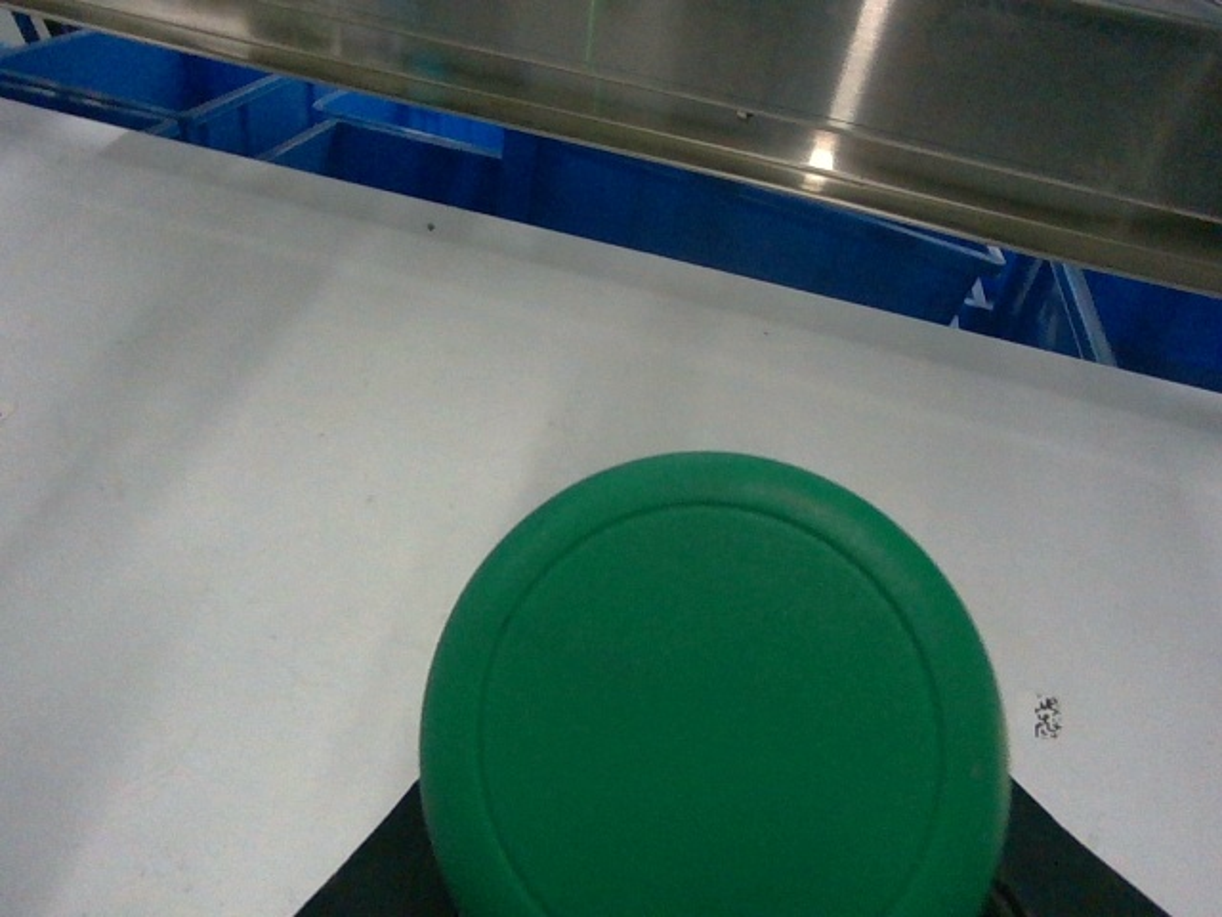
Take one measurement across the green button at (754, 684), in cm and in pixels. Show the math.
Physical size ≈ 5.0 cm
Opposite edges: (426, 684), (997, 684)
Apparent size = 997 − 426 = 571 px
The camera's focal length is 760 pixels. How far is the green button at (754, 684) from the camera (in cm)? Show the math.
Depth = focal length × physical size / apparent size = 760 × 5.0 / 571 = 6.7 cm
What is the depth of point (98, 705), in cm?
26.0
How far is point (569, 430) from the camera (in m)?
0.366
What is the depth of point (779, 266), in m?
0.723
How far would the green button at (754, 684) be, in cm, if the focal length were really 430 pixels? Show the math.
Depth = focal length × physical size / apparent size = 430 × 5.0 / 571 = 3.8 cm
